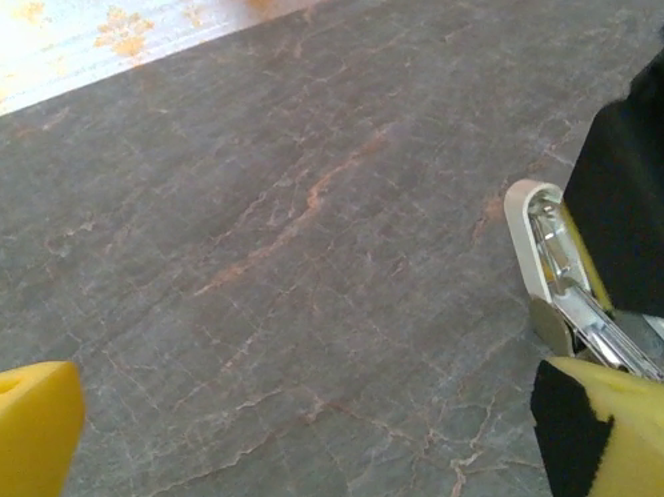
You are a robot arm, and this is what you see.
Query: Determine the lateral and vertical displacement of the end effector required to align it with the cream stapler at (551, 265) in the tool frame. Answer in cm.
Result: The gripper should go 11.2 cm right and 6.0 cm down.
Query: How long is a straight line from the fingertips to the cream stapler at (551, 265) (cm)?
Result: Close to 18.2 cm.
